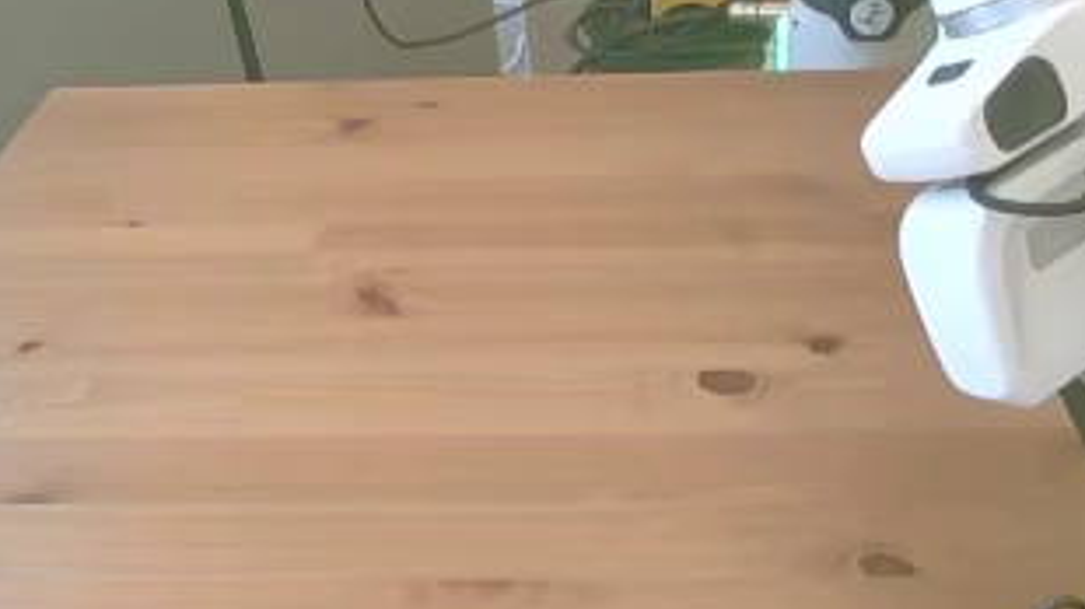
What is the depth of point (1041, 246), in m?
0.462
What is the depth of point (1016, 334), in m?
0.451
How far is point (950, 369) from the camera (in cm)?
47.5
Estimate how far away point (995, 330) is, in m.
0.446
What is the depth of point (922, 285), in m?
0.471
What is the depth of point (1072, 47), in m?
0.445
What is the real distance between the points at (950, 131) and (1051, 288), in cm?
6.6
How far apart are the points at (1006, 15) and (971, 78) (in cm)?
2.4
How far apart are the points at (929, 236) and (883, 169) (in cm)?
3.0
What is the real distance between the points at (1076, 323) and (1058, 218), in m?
0.036
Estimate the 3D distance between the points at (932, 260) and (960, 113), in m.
0.051
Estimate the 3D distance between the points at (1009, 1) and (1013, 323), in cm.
10.6
